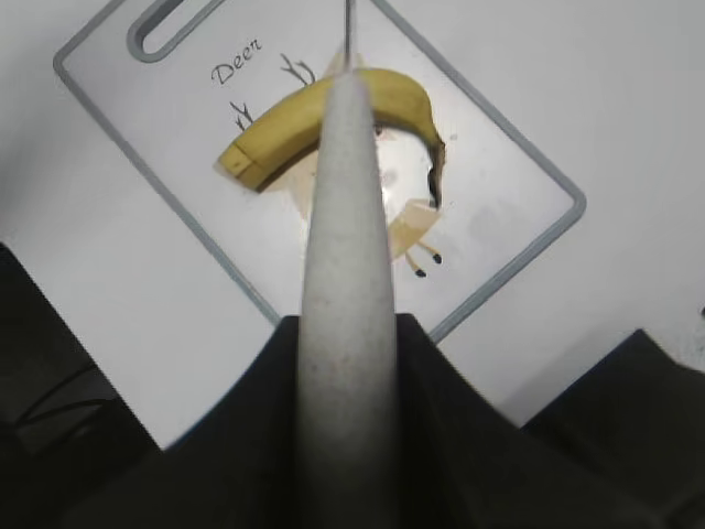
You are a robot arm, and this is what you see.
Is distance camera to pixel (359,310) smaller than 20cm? Yep
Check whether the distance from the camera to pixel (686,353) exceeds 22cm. Yep
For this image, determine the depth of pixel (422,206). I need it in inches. Pixel (422,206) appears at a camera distance of 15.1in.
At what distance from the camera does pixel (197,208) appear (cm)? Seen from the camera, pixel (197,208) lies at a depth of 41.2cm.
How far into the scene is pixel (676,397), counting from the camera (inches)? The depth of pixel (676,397) is 12.1in.
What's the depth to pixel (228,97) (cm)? Looking through the camera, pixel (228,97) is about 41.1cm away.
